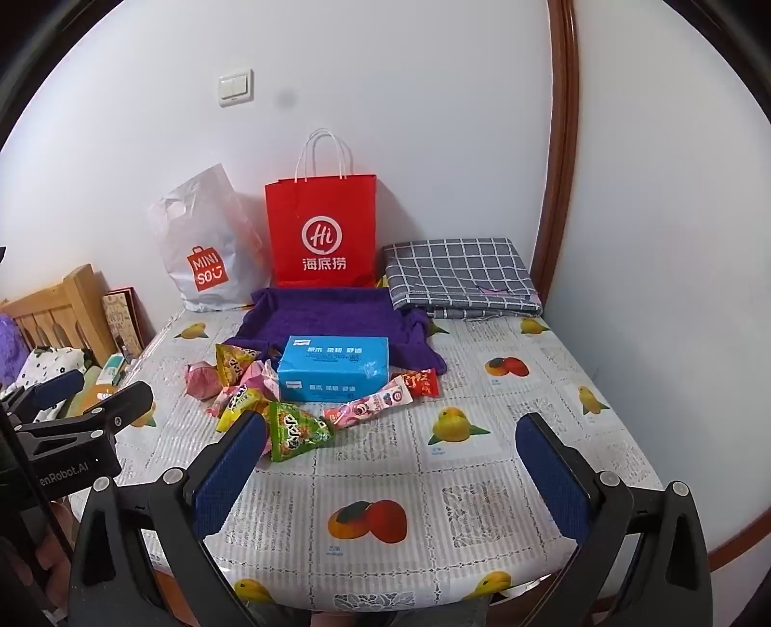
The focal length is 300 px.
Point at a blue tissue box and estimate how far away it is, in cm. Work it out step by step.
Pixel: (319, 369)
Opposite edges: (278, 367), (388, 370)
Size in the image = sqrt((388 - 278)**2 + (370 - 367)**2) = 110 px
Real size ~ 15.3 cm
Distance from the camera = focal length * real size / size in the image = 300 * 15.3 / 110 = 41.7 cm
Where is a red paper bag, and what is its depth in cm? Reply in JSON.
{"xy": [319, 218], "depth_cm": 56.5}
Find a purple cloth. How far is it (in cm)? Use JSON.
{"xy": [282, 312], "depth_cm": 61.4}
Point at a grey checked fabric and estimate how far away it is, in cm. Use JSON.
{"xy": [470, 277], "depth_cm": 67.1}
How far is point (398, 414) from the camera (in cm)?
40.3
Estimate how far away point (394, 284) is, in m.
0.617
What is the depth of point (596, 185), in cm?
51.7
